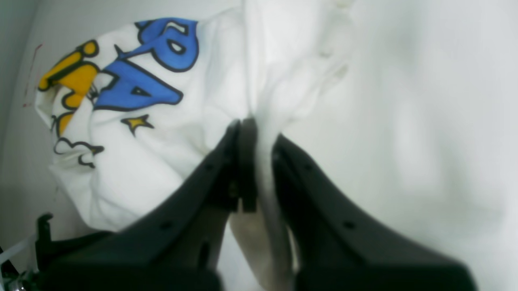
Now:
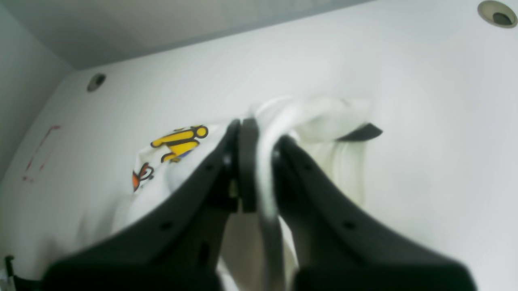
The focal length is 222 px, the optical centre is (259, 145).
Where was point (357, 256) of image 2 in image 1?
on the gripper
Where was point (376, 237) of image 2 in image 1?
on the gripper
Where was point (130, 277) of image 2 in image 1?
on the gripper
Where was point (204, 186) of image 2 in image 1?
on the gripper
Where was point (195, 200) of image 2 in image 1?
on the gripper
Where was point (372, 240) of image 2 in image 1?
on the gripper
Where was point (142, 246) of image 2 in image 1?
on the gripper
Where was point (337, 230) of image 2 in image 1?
on the gripper
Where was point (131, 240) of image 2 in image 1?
on the gripper
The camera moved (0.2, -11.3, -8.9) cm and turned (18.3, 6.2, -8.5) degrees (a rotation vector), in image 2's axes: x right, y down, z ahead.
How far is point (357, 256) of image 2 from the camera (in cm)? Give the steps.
Same point in image 1: it moves with the camera, so can't triangulate
Depth ≈ 4.9 cm
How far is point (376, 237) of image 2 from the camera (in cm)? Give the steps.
Same point in image 1: it moves with the camera, so can't triangulate
Depth ≈ 5.4 cm
